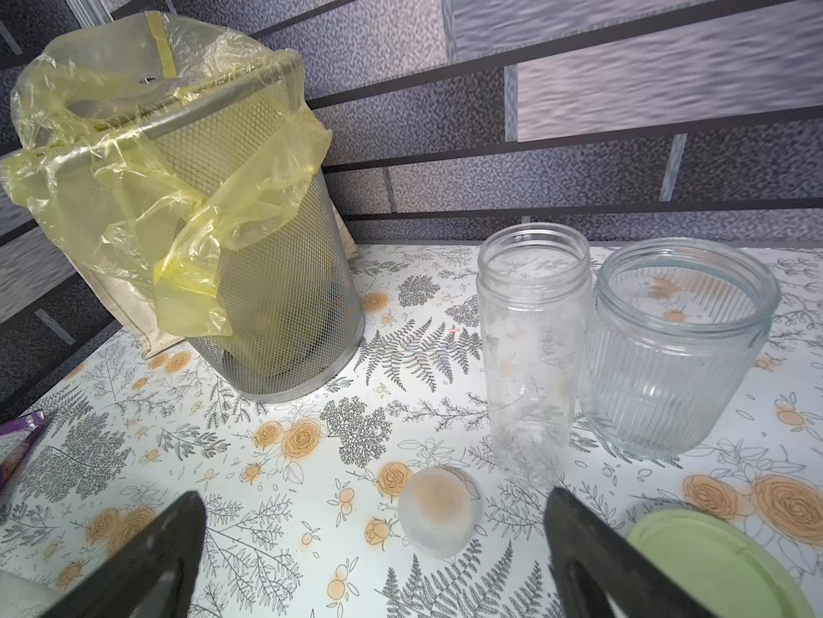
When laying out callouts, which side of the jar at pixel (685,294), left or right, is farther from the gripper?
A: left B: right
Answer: B
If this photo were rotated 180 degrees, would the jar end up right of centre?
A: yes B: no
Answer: B
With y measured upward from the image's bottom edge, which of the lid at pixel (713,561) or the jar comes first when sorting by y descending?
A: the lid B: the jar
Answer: B
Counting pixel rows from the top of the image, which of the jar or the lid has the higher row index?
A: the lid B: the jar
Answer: A
